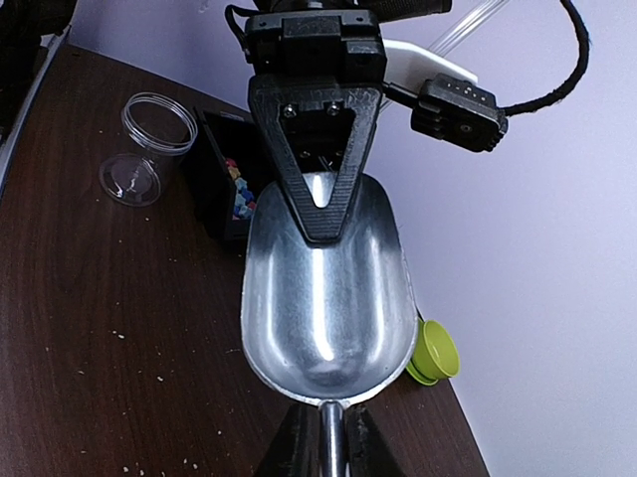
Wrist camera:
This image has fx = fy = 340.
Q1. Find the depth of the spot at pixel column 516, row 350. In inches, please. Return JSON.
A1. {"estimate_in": 21.8}

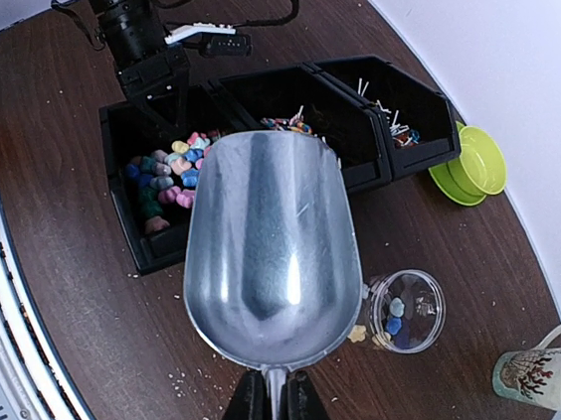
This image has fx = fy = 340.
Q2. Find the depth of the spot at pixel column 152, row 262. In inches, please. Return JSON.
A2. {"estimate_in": 9.2}

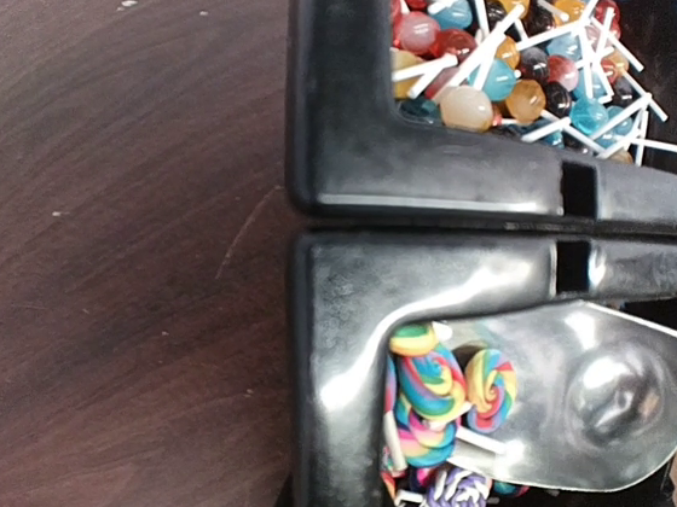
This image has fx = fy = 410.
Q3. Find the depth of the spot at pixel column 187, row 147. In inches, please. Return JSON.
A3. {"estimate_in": 7.7}

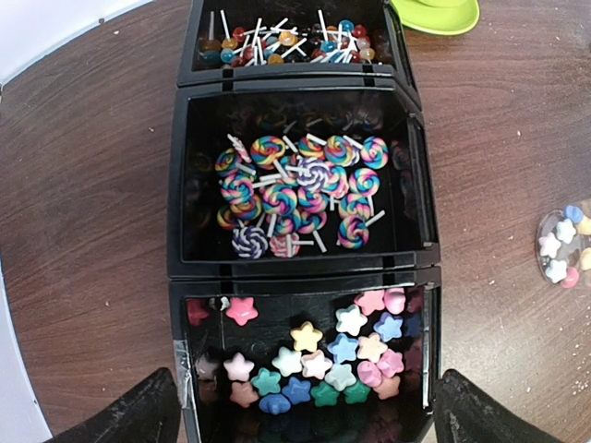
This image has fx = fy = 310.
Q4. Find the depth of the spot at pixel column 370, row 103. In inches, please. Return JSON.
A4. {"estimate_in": 7.8}

